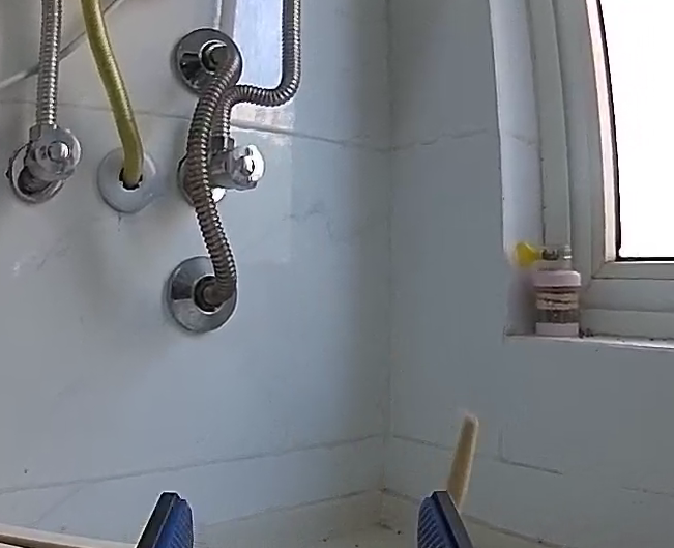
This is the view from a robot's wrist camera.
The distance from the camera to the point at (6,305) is 17.0 inches.
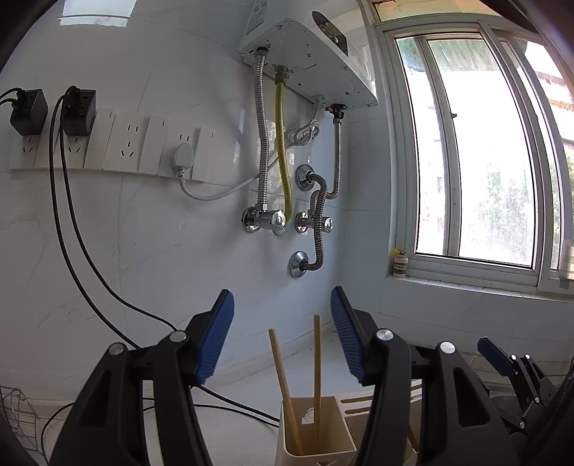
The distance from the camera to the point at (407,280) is 21.2 inches.
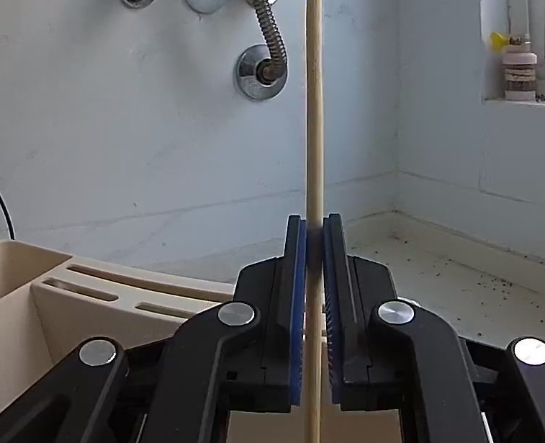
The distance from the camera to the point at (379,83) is 22.7 inches.
